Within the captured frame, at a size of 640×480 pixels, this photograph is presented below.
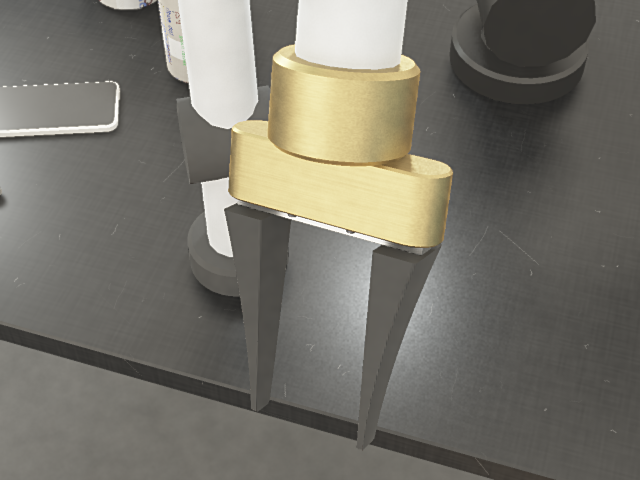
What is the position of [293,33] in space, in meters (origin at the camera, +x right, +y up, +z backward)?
(-0.029, 0.225, -1.162)

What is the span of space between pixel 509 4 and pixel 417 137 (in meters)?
0.155

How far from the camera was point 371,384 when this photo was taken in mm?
553

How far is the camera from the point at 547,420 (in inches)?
33.36

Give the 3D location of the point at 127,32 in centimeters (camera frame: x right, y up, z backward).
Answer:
(-21.0, 22.6, -116.2)

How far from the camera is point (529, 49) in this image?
104.4 cm

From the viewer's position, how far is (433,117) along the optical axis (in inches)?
42.33

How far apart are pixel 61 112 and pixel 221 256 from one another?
273 millimetres

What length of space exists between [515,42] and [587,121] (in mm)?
113

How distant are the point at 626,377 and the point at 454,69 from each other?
0.392 meters

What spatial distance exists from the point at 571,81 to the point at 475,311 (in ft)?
0.995

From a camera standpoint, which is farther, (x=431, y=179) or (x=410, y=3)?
(x=410, y=3)

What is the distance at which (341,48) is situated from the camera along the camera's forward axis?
49.3 cm

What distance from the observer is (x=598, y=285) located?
0.936m

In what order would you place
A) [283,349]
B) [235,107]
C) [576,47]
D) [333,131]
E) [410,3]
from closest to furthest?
[333,131] → [235,107] → [283,349] → [576,47] → [410,3]

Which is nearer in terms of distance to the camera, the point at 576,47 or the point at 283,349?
the point at 283,349

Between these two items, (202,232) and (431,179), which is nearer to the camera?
(431,179)

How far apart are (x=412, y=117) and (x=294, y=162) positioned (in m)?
0.063

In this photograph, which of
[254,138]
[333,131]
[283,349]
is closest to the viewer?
[333,131]

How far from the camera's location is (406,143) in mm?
518

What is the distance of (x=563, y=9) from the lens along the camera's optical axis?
100.9 centimetres

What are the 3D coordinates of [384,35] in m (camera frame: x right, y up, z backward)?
(0.030, 0.095, -0.495)

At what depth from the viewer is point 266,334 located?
1.930 ft
